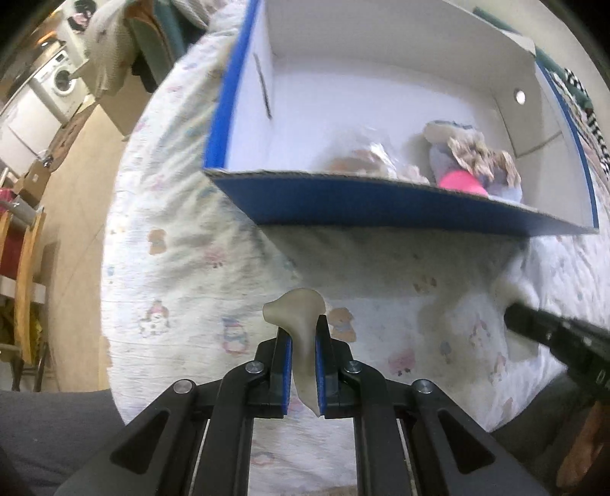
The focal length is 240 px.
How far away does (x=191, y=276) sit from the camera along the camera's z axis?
0.18m

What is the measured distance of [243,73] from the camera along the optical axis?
0.295 ft

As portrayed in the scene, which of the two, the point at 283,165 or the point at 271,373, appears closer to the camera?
the point at 271,373

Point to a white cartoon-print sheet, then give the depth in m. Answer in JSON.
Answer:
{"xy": [183, 275], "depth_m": 0.177}

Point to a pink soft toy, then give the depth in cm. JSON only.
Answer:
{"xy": [461, 182], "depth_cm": 14.9}

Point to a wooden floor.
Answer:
(76,183)

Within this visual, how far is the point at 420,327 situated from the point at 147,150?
34.2cm

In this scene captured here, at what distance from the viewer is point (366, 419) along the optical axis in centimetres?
5.5

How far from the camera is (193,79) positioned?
23.9 cm

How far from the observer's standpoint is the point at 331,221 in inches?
6.61

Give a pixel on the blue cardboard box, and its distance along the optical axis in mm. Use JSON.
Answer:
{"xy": [381, 198], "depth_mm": 104}

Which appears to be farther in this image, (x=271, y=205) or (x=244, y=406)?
(x=271, y=205)

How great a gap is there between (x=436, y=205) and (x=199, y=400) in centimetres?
13.5

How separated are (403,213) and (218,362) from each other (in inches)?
6.46

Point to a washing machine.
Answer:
(63,82)

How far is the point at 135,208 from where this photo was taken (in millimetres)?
196

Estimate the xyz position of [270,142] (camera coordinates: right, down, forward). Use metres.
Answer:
(-0.030, -0.110, 0.200)

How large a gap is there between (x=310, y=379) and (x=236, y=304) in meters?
0.09

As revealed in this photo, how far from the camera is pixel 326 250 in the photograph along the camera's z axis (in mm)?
185

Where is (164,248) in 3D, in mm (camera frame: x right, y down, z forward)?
(-122, -10, 183)

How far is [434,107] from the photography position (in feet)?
0.66

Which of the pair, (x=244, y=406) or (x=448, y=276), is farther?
(x=448, y=276)
